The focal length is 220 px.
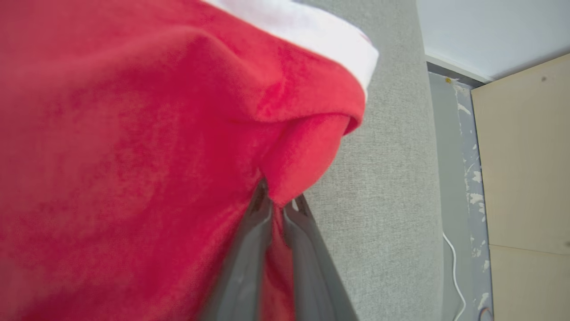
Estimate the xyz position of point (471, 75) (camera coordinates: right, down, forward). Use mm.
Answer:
(597, -326, 673)

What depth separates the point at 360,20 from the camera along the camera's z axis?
0.546ft

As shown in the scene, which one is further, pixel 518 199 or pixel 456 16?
pixel 518 199

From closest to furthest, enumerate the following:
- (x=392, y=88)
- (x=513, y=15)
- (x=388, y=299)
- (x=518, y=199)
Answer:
1. (x=388, y=299)
2. (x=392, y=88)
3. (x=513, y=15)
4. (x=518, y=199)

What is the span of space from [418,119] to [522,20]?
60.5cm

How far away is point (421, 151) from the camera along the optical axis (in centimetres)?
18.3

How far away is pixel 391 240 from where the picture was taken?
0.518 ft

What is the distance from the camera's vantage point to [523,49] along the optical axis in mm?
553

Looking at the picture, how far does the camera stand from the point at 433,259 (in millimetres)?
177

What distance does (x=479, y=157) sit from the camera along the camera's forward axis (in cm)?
72.3

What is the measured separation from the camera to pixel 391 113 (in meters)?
0.172

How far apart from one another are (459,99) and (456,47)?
25.1cm

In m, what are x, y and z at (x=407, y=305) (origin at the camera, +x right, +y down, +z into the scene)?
(0.093, 0.097, 0.162)

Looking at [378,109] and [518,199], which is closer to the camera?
[378,109]

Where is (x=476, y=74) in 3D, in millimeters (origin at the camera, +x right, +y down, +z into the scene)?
(609, -328, 667)

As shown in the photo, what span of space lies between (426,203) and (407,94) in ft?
0.306

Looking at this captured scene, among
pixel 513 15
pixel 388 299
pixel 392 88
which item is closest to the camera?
pixel 388 299

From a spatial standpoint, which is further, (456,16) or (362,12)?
(456,16)

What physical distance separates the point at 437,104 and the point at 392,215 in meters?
0.718

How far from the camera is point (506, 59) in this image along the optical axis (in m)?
0.602

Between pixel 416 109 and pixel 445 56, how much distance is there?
595mm

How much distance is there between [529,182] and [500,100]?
11.16 inches

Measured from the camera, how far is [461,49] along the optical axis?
0.562 m
